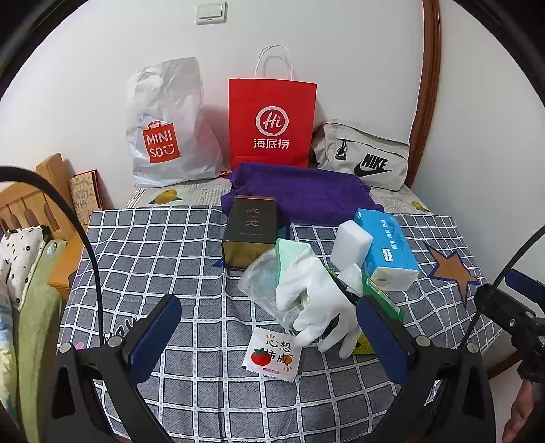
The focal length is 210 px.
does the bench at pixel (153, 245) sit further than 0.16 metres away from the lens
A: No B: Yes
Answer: B
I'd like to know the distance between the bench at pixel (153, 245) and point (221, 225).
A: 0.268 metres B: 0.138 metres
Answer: B
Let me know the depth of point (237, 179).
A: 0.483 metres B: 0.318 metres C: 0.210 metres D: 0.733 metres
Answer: A
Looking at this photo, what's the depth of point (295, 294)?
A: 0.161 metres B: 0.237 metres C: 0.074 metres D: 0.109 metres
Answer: B
